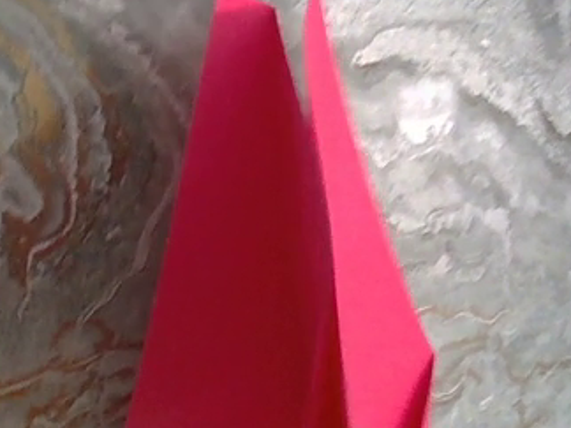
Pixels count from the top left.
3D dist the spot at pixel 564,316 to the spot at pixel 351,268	10.9 cm
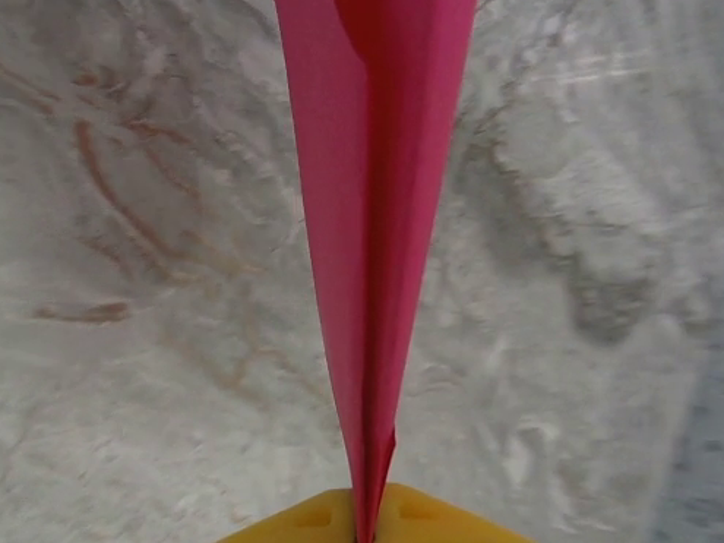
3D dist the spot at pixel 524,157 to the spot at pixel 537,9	6.7 cm
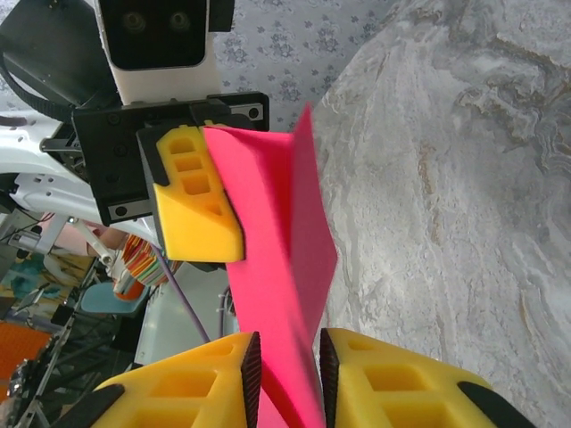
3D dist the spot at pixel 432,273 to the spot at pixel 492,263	4.8 cm
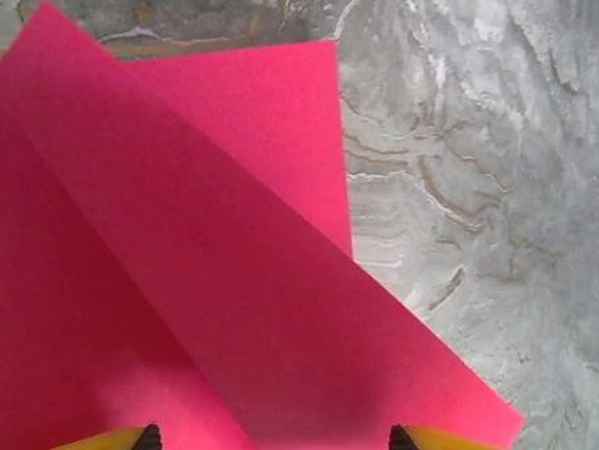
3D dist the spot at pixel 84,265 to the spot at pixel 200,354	2.5 cm
